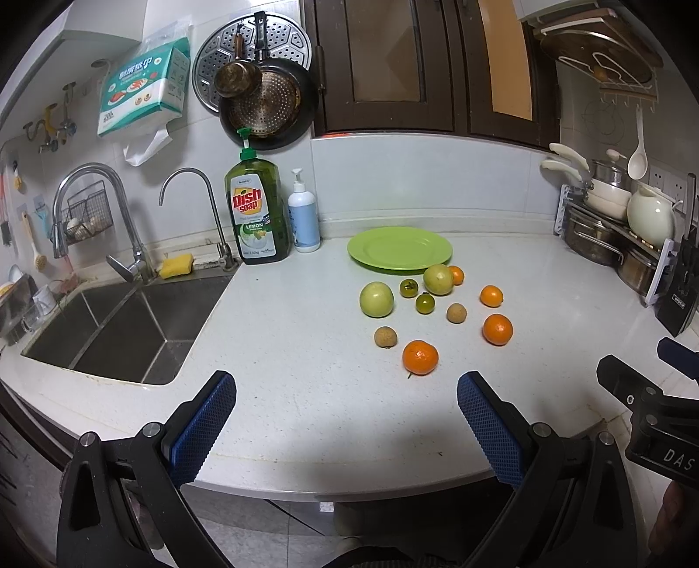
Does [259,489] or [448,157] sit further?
[448,157]

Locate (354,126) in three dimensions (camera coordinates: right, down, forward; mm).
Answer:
(21, -432, 581)

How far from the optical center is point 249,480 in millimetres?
196

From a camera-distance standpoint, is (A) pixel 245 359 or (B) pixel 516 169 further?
(B) pixel 516 169

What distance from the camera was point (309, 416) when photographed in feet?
0.849

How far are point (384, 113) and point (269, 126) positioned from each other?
291 mm

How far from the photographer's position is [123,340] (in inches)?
20.02

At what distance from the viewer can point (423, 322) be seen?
37.1 centimetres

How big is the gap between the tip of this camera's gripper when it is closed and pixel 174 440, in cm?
8.7

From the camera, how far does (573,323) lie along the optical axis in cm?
32.6

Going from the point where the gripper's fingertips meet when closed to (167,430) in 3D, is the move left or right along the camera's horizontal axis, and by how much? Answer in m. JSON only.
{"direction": "left", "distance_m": 0.057}

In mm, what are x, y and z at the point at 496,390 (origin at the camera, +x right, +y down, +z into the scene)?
(171, 107, 259)

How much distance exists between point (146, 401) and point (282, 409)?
0.659 ft

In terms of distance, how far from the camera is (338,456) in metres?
0.219

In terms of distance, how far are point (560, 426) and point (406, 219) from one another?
564 mm

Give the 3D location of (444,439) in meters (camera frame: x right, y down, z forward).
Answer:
(0.095, 0.139, 0.222)

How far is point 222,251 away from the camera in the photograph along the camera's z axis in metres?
0.580

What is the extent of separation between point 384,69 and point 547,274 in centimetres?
63.4

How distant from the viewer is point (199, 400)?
0.081 metres

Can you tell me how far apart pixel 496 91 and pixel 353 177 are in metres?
0.517

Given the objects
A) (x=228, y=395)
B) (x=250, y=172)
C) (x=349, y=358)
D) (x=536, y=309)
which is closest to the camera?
(x=228, y=395)

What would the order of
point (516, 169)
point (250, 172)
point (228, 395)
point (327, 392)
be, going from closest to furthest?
point (228, 395)
point (327, 392)
point (250, 172)
point (516, 169)

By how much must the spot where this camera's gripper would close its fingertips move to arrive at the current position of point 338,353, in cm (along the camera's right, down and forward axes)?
(-0.9, 3.7, 20.4)

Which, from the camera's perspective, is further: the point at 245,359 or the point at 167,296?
the point at 167,296

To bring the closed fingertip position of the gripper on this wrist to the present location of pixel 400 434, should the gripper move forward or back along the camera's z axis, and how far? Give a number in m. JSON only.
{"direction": "forward", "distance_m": 0.102}

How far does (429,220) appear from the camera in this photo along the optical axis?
64.2cm

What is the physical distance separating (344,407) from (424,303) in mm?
193
